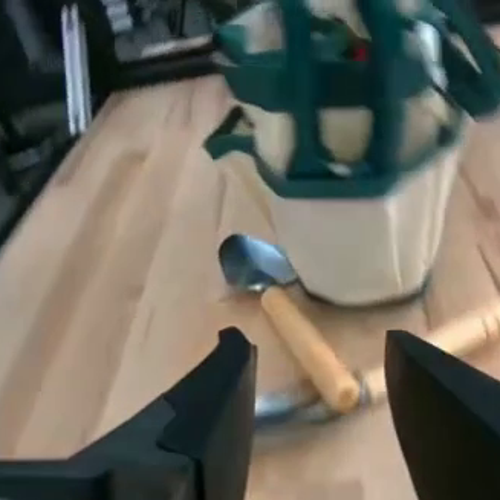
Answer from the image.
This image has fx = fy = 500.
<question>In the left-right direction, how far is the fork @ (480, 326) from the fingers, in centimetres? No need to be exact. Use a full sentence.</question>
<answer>Laterally, the fork @ (480, 326) lies away from the gripper tips by 9 centimetres to the right.</answer>
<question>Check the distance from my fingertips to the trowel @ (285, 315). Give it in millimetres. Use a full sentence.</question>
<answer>From the end effector fingertips to the trowel @ (285, 315) it is 167 millimetres.</answer>
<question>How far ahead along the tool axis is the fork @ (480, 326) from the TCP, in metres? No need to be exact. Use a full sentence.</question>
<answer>Moving straight along its axis, the tool tip reaches the level of the fork @ (480, 326) after 0.13 metres.</answer>
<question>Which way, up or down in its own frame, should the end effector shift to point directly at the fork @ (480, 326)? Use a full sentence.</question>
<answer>In the gripper frame, the vertical direction toward the fork @ (480, 326) is down.</answer>
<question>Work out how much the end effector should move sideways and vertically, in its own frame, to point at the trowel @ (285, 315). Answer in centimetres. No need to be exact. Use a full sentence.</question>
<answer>Aligning the claw with the trowel @ (285, 315) in the end effector's frame takes 1 centimetre to the left and 6 centimetres down.</answer>
